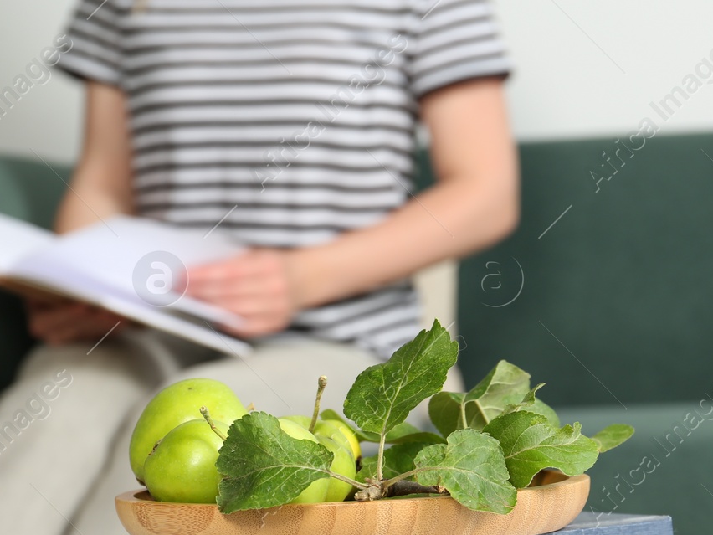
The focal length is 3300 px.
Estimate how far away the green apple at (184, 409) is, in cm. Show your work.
Edges: (129, 460), (234, 393)
Physical size: about 6.4 cm
Size in pixels = sqrt((234 - 129)^2 + (460 - 393)^2) = 125 px
Depth = focal length * physical size / size in pixels = 3300 * 6.4 / 125 = 169.0 cm
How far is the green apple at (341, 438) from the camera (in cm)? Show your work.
Edges: (316, 422), (361, 452)
Physical size: about 2.8 cm
Size in pixels = sqrt((361 - 316)^2 + (452 - 422)^2) = 54 px
Depth = focal length * physical size / size in pixels = 3300 * 2.8 / 54 = 171.1 cm
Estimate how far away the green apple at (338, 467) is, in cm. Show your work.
Edges: (334, 432), (344, 500)
Physical size: about 3.4 cm
Size in pixels = sqrt((344 - 334)^2 + (500 - 432)^2) = 69 px
Depth = focal length * physical size / size in pixels = 3300 * 3.4 / 69 = 162.6 cm
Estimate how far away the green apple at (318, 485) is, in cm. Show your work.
Edges: (290, 419), (303, 504)
Physical size: about 4.3 cm
Size in pixels = sqrt((303 - 290)^2 + (504 - 419)^2) = 86 px
Depth = focal length * physical size / size in pixels = 3300 * 4.3 / 86 = 165.0 cm
